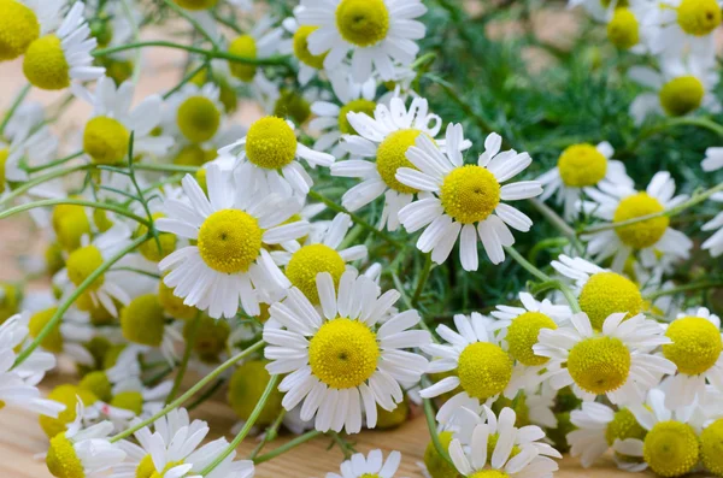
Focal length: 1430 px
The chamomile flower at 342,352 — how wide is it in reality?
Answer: 2.0 centimeters
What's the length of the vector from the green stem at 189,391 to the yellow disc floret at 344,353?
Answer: 2.1 centimeters
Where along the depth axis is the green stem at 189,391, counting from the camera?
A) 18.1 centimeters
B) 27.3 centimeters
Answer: A
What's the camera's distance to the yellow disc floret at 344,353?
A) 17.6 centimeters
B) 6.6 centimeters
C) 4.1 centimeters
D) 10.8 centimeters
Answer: A
